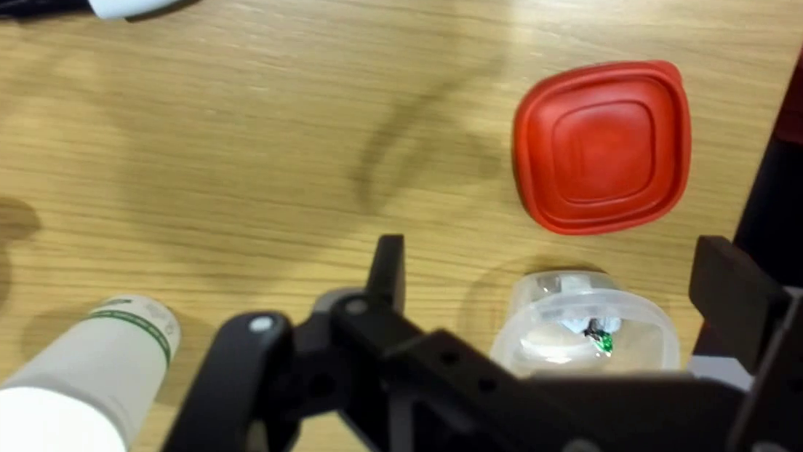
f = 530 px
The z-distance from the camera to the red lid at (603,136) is 348 mm.
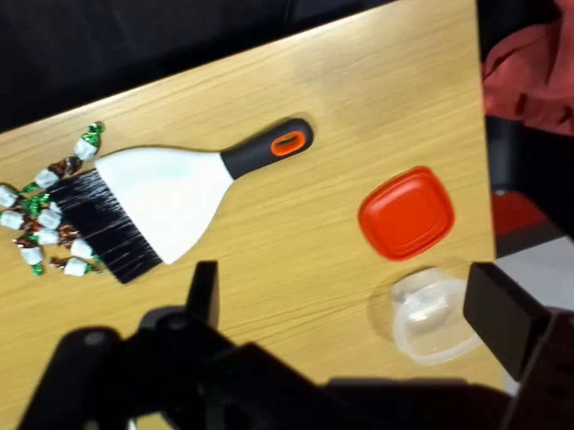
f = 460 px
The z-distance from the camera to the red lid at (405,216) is 584 mm.
